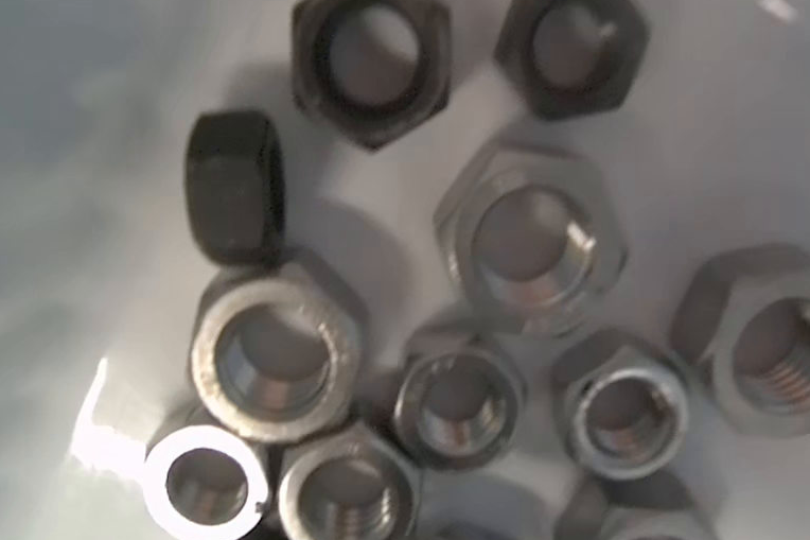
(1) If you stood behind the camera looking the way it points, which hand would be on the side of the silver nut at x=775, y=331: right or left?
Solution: right
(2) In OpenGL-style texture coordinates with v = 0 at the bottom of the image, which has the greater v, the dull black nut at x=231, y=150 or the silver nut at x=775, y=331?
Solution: the dull black nut
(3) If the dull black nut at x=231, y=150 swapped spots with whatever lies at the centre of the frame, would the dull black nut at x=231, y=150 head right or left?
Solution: right
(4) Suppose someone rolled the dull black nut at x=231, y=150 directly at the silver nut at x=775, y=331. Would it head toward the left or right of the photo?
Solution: right
